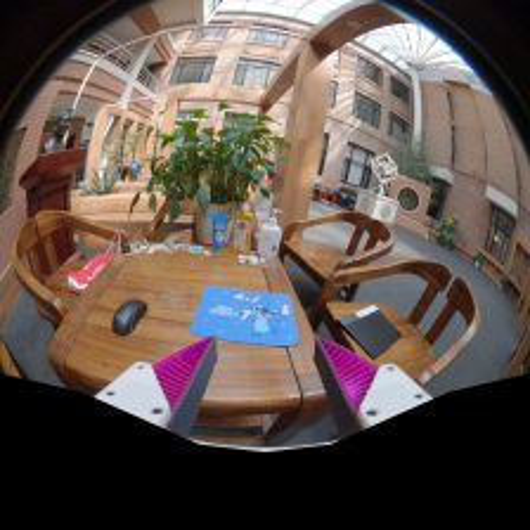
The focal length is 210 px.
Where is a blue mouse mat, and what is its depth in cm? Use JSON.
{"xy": [247, 313], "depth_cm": 53.0}
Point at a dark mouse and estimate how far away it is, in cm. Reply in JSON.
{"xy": [128, 315], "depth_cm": 38.9}
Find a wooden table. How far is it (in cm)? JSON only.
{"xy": [143, 344], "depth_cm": 36.6}
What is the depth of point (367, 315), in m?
0.842
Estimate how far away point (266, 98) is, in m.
3.325
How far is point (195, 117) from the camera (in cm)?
92.0
